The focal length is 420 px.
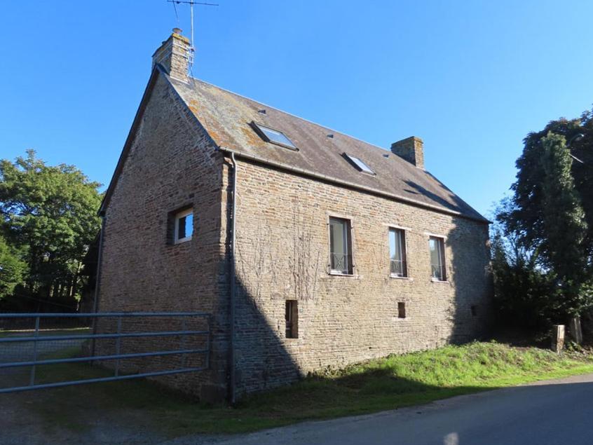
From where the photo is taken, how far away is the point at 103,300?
13.1 m

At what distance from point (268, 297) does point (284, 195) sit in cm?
251

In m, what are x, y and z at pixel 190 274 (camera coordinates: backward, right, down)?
(-9.42, -2.37, 1.16)

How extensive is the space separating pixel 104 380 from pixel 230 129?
6.44 m

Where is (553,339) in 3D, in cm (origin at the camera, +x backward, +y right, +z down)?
(-1345, 856, 390)

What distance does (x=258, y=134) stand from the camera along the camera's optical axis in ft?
38.0

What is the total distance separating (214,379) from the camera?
26.7ft

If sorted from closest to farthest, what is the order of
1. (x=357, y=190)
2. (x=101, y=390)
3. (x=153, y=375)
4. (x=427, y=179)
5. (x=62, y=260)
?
(x=153, y=375)
(x=101, y=390)
(x=357, y=190)
(x=427, y=179)
(x=62, y=260)

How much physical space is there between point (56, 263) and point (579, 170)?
3342 cm

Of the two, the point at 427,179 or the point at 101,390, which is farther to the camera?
the point at 427,179

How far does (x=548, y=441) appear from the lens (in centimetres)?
497

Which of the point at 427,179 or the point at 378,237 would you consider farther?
the point at 427,179

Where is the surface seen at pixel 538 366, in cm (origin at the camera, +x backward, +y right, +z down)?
(-1172, 703, 417)

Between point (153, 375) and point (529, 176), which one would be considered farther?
point (529, 176)

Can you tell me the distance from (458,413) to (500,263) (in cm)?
1113

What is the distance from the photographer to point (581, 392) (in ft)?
26.5

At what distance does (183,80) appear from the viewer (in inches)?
491

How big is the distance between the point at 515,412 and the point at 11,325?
2174 cm

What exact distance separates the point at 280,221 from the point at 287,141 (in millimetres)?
3207

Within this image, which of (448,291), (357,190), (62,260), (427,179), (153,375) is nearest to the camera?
(153,375)

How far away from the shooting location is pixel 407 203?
13.5 m

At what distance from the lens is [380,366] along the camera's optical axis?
10.2m

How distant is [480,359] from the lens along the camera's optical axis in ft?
36.8
